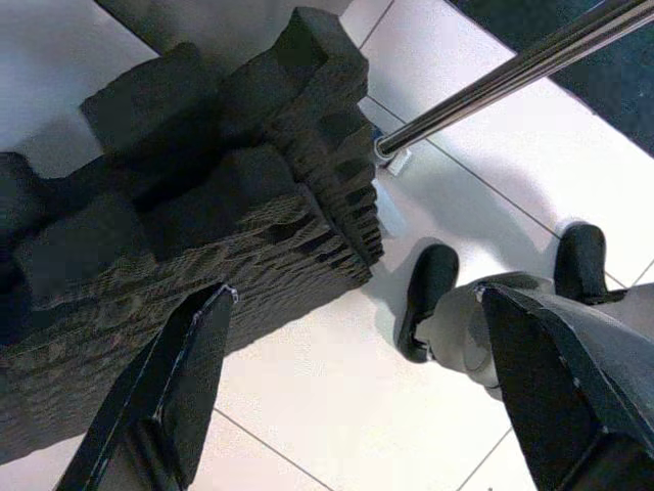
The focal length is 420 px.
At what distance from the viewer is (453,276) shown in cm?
65.0

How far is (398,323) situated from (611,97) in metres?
0.49

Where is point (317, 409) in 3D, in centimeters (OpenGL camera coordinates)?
(-3.0, -27.5, -69.1)

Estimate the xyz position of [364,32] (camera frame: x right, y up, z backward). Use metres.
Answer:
(0.046, 0.337, -0.652)

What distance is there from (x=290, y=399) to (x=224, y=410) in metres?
0.12

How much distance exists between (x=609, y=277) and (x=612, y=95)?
11.42 inches

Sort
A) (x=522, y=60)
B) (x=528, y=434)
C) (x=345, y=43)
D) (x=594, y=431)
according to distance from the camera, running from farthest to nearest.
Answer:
1. (x=522, y=60)
2. (x=345, y=43)
3. (x=528, y=434)
4. (x=594, y=431)

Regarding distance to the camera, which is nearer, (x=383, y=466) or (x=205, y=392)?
(x=205, y=392)

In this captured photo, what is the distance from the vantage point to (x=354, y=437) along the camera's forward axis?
0.69 meters

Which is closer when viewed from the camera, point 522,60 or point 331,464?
point 522,60

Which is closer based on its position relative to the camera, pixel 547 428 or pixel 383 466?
pixel 547 428

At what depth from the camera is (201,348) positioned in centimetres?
8.6

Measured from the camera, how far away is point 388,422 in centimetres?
69.1

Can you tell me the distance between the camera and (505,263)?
2.212ft

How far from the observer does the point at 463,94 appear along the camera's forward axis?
11.54 inches

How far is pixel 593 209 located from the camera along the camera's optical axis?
66.4 centimetres

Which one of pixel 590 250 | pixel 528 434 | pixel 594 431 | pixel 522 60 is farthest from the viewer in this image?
pixel 590 250

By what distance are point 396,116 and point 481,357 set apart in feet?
1.47

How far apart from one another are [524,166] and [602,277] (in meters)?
0.21

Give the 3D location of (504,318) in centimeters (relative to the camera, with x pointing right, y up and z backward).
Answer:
(4.2, -1.8, -10.4)

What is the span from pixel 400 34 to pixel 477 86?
1.434ft

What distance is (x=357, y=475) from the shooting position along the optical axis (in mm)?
700

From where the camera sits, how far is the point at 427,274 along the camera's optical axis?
64.7cm
